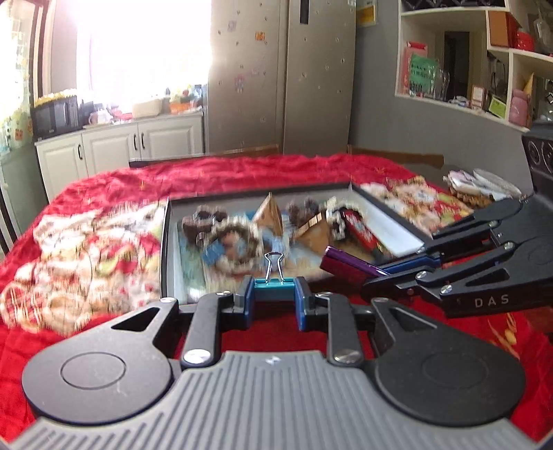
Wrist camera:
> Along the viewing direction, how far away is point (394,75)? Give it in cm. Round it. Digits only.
119
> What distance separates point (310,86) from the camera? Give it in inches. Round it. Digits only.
54
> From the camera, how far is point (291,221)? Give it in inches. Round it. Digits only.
14
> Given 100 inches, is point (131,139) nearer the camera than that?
yes
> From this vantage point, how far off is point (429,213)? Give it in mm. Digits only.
442
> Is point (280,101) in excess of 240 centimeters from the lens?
no
